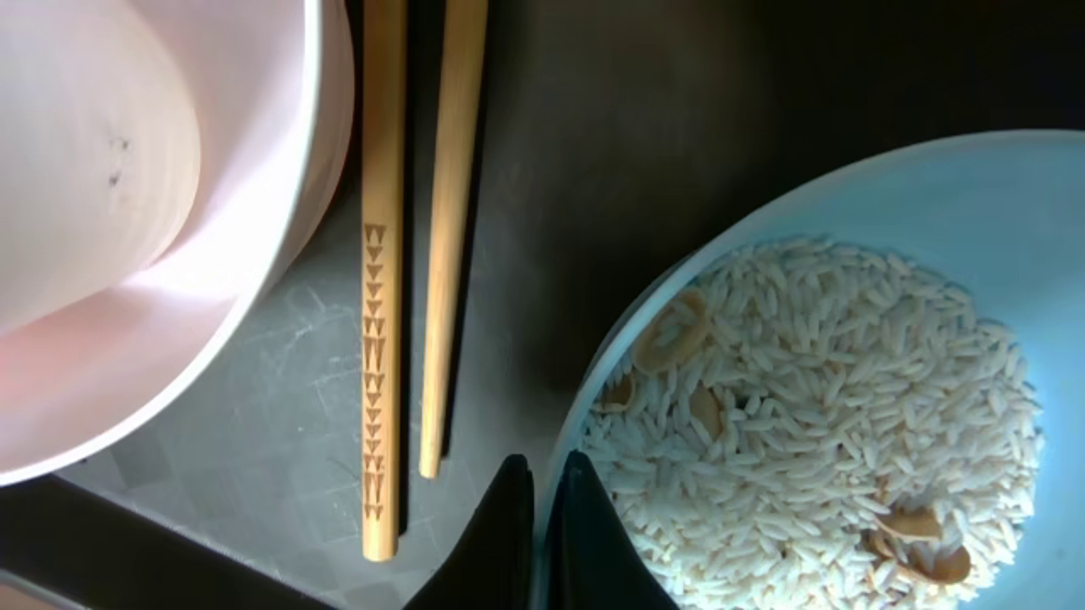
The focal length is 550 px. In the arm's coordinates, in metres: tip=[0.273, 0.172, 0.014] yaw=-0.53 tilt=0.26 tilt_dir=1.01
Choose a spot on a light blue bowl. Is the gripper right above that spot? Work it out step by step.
Light blue bowl: at (967, 202)
Going straight down, the gripper lands at: (536, 442)
Error right in the image ≈ 0.074 m
Error up in the image ≈ 0.052 m
Image right, in the arm's axes = (cos(yaw), sin(yaw)) = (cos(-0.53), sin(-0.53)) = (0.863, -0.506)
Image up, in the arm's axes = (-sin(yaw), cos(yaw)) = (0.506, 0.863)
Move = error right * image right + error up * image up = 0.074 * (0.863, -0.506) + 0.052 * (0.506, 0.863) = (0.090, 0.007) m
New position = tip + move = (0.273, 0.172) + (0.090, 0.007) = (0.363, 0.179) m
Length of the move = sqrt(0.090^2 + 0.007^2) = 0.090 m
Lined up (within 0.02 m)? 0.090 >= 0.02, so no
